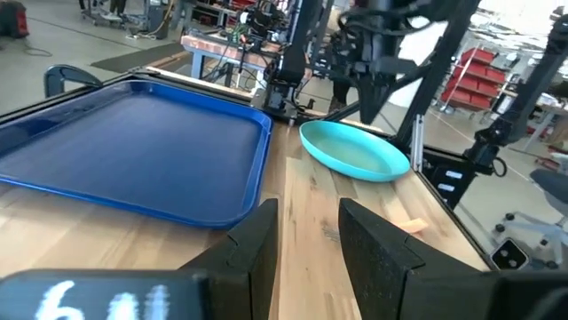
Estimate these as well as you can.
How far does the tray near 148,148 sit to either side of the jaws in mm? Roughly is fine. Tell me briefly.
Answer: Something like 237 millimetres to the left.
How far forward must the end effector still travel before its fingertips draw level with the tray near 148,148 in mm? Roughly is fine. Tell me briefly.
Answer: 352 millimetres.
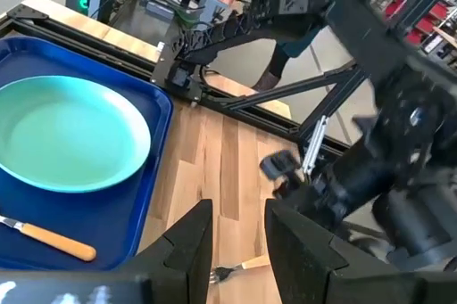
How far does the fork sit to either side of the jaws in mm? Roughly is fine. Tell me briefly.
Answer: Something like 4 millimetres to the left.
How far forward must the end effector still travel before its fingertips draw level with the fork in mm? Roughly is fine. Tell me briefly.
Answer: 276 millimetres.
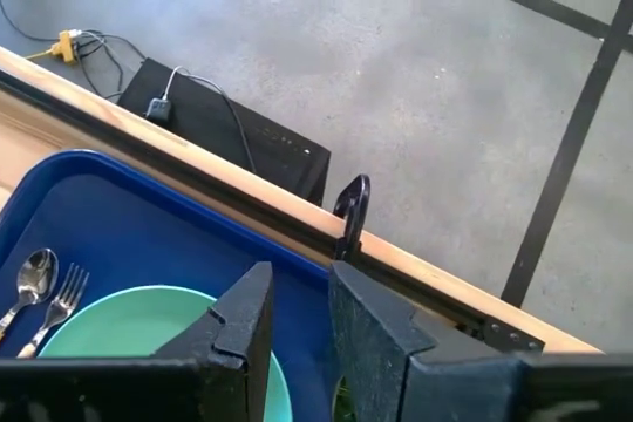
How far does the spoon sit to either side of the jaws in mm? Roughly is fine. Tell me briefly.
Answer: Something like 250 millimetres to the left.
How far forward must the end effector still travel before its fingertips draw level with the fork in mm? Roughly is fine. Tell me briefly.
Answer: 237 millimetres.
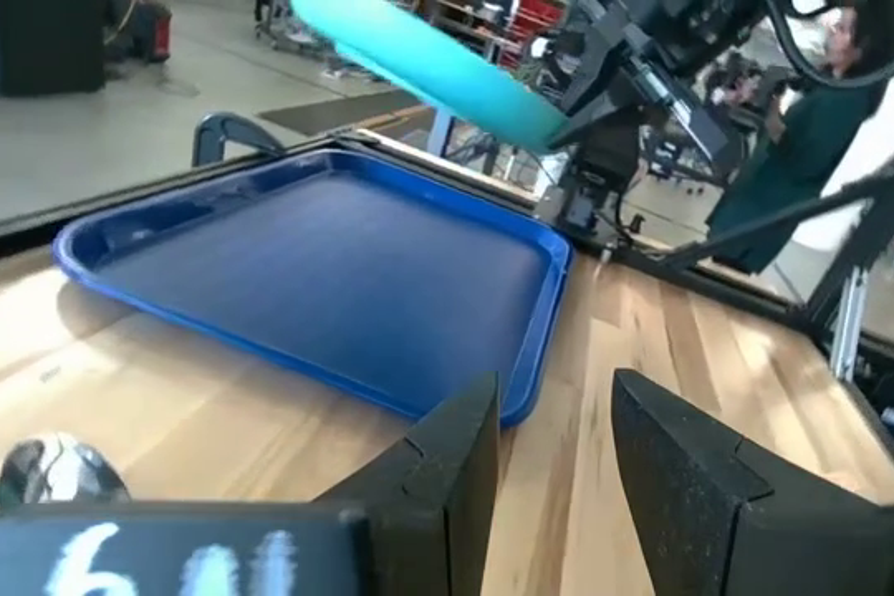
How far does the tray near 320,257 sit to either side of the jaws in mm? Roughly is fine. Tell me briefly.
Answer: Something like 191 millimetres to the left.
How far forward must the end effector still travel before its fingertips draw level with the tray near 320,257 in mm? Roughly is fine. Tell me briefly.
Answer: 385 millimetres.
